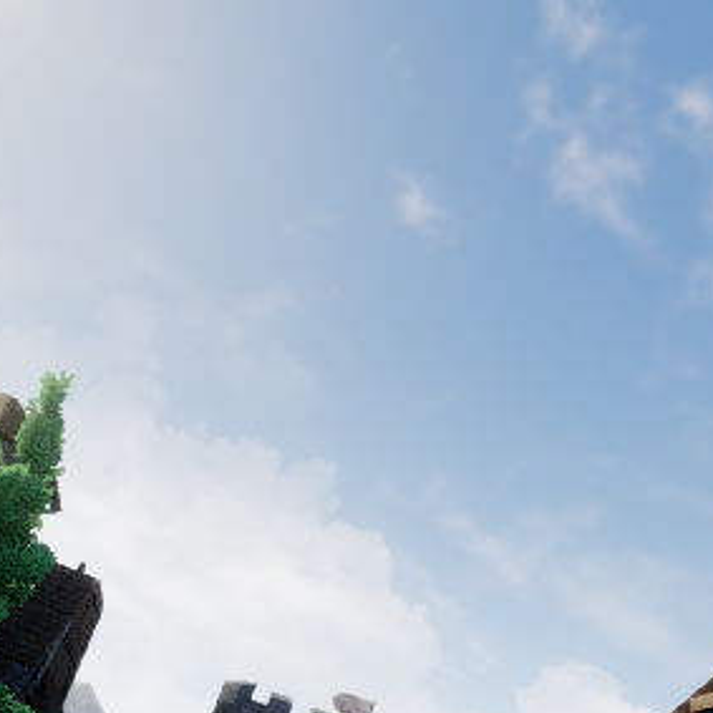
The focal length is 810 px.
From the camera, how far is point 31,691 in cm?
2147

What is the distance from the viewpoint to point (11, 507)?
1431 cm

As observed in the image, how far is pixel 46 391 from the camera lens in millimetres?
15847

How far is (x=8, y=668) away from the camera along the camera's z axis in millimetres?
21093

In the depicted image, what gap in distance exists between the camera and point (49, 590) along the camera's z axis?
77.0ft

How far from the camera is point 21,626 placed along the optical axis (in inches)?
865
